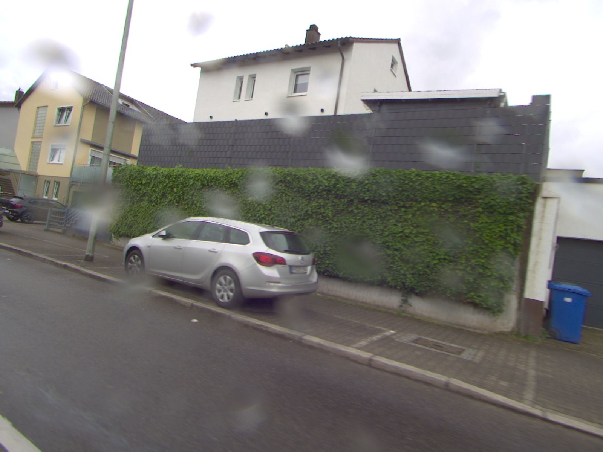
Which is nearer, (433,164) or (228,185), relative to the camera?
(433,164)

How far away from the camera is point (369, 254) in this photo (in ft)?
27.8

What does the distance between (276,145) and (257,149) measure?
0.79 meters

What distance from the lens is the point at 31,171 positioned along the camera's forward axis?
29910 millimetres

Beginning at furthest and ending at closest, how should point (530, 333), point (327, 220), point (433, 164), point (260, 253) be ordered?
1. point (327, 220)
2. point (433, 164)
3. point (530, 333)
4. point (260, 253)

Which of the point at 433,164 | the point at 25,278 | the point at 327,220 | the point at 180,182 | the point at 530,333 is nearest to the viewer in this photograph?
the point at 530,333

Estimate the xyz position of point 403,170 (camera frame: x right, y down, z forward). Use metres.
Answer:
(2.33, -1.21, 8.39)

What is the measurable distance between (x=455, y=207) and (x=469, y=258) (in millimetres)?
1081

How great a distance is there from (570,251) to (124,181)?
570 inches

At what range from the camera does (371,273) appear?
8.44 meters

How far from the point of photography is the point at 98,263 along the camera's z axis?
9842mm

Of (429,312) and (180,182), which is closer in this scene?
(429,312)

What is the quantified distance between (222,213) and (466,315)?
7156 millimetres

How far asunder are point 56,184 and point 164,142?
19.4m

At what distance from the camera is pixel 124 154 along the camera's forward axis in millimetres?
30612

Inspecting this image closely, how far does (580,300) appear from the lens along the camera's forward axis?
22.5ft

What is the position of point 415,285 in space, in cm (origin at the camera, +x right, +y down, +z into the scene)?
(247, 124, 787)

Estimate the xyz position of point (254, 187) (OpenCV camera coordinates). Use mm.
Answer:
(-1296, -1042, 10602)

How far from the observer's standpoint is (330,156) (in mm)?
10102

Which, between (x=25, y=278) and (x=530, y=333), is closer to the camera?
(x=530, y=333)

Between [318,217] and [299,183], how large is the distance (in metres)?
1.03

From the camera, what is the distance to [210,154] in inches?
508

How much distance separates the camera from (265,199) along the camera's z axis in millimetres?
10357
